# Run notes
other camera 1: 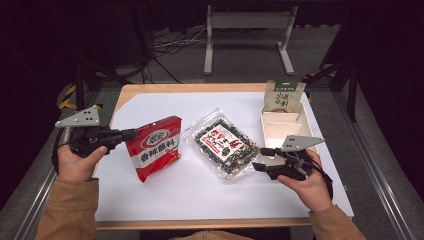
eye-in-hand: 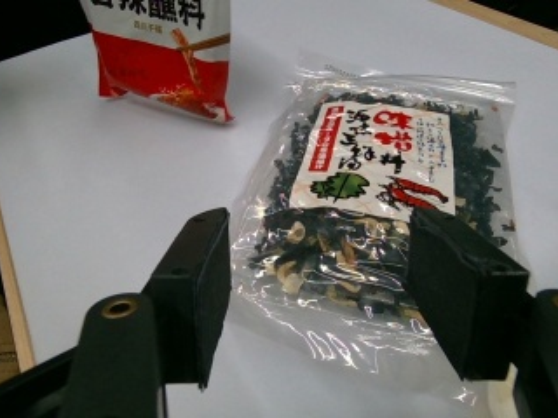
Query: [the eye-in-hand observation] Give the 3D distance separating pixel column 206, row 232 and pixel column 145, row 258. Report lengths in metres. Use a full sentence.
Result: Going straight from pixel column 206, row 232 to pixel column 145, row 258 covers 0.183 m.
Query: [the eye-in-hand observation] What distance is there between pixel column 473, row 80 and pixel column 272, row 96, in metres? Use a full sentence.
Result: The Euclidean distance from pixel column 473, row 80 to pixel column 272, row 96 measures 0.180 m.
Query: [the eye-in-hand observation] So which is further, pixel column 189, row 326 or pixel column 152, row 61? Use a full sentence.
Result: Depth comparison of pixel column 189, row 326 and pixel column 152, row 61: the farther is pixel column 152, row 61.
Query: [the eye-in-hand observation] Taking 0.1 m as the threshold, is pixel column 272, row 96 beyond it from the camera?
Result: yes
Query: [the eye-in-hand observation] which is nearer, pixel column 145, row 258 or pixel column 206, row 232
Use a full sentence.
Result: Of pixel column 145, row 258 and pixel column 206, row 232, the one in front from the camera's view is pixel column 206, row 232.
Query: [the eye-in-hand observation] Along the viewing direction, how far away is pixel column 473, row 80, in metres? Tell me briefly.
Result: The camera depth at pixel column 473, row 80 is 0.330 m.
